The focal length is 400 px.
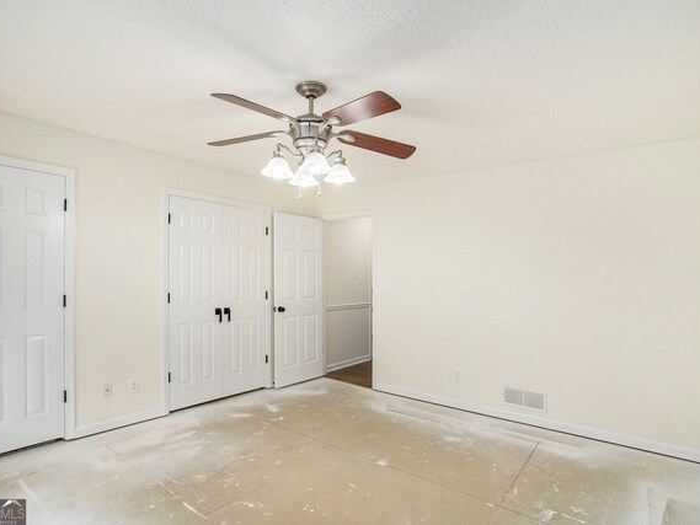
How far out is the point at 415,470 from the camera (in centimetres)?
275

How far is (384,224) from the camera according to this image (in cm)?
469

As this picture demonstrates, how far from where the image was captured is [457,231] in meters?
4.16

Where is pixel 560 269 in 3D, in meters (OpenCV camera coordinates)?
(1.85, 0.07, 3.57)

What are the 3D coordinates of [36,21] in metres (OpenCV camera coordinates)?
(-1.39, -1.07, 1.74)

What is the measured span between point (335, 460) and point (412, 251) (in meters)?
2.36

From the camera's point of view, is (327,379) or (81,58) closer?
(81,58)

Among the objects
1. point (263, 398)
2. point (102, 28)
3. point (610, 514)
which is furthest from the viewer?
point (263, 398)

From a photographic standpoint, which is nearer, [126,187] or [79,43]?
[79,43]

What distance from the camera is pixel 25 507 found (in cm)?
221

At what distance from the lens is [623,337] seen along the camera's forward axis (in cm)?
329

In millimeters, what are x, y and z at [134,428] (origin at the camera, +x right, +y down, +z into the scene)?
(-1829, 1410, 3357)

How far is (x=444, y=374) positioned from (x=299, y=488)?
217cm

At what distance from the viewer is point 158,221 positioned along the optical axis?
3652 millimetres

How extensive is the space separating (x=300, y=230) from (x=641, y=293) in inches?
136

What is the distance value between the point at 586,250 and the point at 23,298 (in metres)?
4.44

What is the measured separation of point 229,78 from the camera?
2.21 metres

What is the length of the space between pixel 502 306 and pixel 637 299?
3.46ft

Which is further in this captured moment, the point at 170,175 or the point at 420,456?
the point at 170,175

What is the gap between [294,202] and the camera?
5.00 m

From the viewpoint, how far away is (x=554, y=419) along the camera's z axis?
11.7 feet

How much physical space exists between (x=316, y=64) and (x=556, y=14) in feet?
3.60

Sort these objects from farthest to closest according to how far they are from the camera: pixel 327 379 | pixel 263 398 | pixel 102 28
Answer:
pixel 327 379 → pixel 263 398 → pixel 102 28
